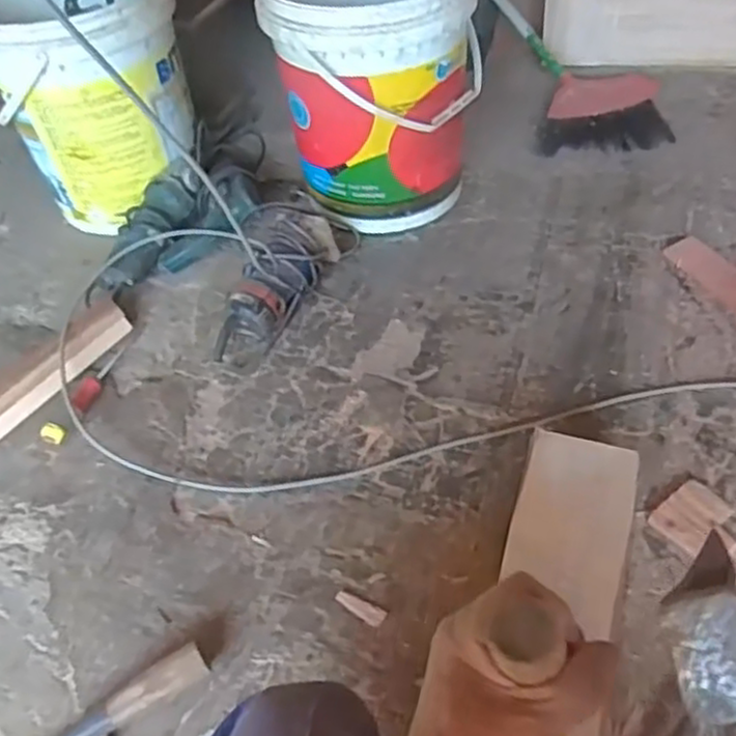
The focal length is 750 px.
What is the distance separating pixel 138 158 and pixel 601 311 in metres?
0.75

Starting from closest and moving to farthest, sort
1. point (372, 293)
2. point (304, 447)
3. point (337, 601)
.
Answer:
point (337, 601) → point (304, 447) → point (372, 293)

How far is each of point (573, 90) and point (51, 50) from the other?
90.5cm

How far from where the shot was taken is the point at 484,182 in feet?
4.19

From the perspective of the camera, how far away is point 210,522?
89.5 centimetres

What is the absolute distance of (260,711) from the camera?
0.53 m

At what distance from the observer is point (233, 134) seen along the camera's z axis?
1483 millimetres

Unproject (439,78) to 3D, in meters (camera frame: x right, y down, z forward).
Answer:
(0.101, -0.410, 1.052)

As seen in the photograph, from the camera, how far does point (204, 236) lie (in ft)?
3.95

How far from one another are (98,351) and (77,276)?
0.21 m

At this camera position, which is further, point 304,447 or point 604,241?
point 604,241

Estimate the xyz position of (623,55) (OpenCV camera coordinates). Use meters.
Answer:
(0.507, -0.620, 1.459)

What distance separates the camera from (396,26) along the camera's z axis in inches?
37.73

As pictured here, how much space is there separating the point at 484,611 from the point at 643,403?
621mm

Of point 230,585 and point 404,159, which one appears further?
point 404,159

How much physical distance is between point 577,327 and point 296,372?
39.4 centimetres

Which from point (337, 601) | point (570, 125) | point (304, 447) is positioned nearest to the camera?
point (337, 601)

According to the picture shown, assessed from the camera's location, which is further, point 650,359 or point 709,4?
point 709,4

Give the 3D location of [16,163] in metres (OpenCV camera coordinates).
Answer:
(-0.696, -0.406, 1.515)

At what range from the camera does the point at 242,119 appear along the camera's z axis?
1507mm

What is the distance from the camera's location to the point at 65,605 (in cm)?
84.0

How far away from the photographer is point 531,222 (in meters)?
1.20

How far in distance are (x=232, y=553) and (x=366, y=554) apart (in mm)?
152
